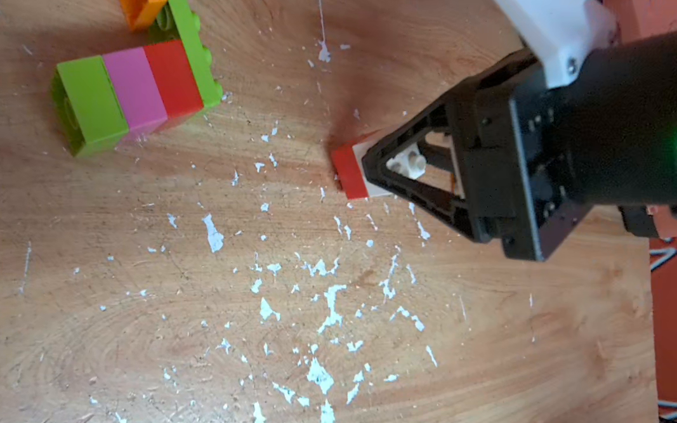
Estimate the camera's range to the spot at (135, 230). A rough figure will do. Tell me briefly. Answer: Approximately 197mm.
What is the distance between the spot at (135, 230) and the spot at (129, 245), measured point to point? A rough figure will do. Tell me briefly. Answer: Approximately 8mm.
Of the spot at (85, 4) and the spot at (212, 383), which lies nearer to the camera? Answer in a sentence. Answer: The spot at (85, 4) is closer to the camera.
Tell me the distance between the spot at (561, 61) and the spot at (212, 383). A rough figure will do. Tell me briefly. Answer: About 212mm apart.
Compute the depth of the spot at (561, 61) in camera coordinates. A rough figure will do. Answer in a sentence. Answer: It's roughly 201mm from the lens.
The spot at (84, 155) — depth? A rough figure will do. Tell me briefly. Answer: Looks like 180mm.
the depth at the spot at (129, 245)? A rough figure will do. Tell me briefly. Answer: Depth: 195mm.
